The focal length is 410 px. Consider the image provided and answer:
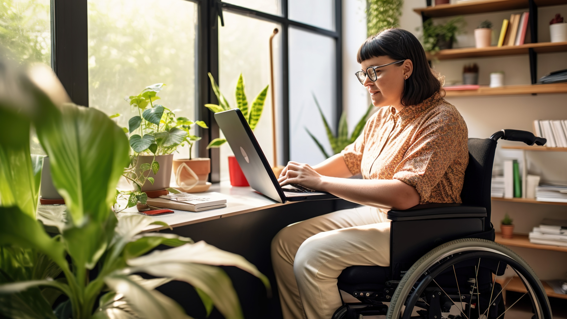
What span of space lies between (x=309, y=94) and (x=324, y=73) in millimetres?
256

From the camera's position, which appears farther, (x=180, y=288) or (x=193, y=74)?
(x=193, y=74)

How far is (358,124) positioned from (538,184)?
119 cm

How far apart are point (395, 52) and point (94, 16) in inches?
48.9

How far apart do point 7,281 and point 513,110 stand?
2.96 m

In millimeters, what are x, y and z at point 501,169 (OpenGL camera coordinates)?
(1471, -65, -2779)

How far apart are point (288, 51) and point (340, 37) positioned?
0.66 m

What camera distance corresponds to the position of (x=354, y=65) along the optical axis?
3.22 m

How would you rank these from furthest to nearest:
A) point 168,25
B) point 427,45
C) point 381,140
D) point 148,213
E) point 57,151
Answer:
1. point 427,45
2. point 168,25
3. point 381,140
4. point 148,213
5. point 57,151

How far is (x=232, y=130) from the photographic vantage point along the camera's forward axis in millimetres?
1638

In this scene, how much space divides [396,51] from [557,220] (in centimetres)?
186

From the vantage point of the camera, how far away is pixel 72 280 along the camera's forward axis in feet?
2.62

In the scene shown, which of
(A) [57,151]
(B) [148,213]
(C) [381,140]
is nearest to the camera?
(A) [57,151]

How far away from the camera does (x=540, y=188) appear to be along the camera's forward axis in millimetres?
2500

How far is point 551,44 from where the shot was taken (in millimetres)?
2457

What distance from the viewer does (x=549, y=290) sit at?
8.18ft

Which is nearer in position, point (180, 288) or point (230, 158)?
point (180, 288)

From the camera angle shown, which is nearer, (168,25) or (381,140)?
(381,140)

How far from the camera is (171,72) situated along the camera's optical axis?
6.79ft

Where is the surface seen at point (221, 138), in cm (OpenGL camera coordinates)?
(-31, 10, -206)

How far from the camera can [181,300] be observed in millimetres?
1498

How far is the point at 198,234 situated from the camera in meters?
1.50

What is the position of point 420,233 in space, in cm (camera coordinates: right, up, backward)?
(44, -24, -132)
